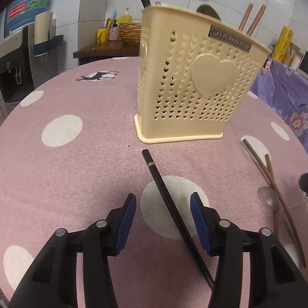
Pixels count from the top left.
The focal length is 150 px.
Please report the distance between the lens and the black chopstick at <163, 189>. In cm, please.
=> 14.0 cm.
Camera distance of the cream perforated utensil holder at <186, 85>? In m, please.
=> 0.126 m.
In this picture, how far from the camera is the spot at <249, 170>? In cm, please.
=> 17.5 cm.
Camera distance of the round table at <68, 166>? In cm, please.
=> 14.6 cm.
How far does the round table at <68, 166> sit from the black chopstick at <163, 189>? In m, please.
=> 0.110 m.
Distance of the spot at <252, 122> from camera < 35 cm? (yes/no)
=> Yes.
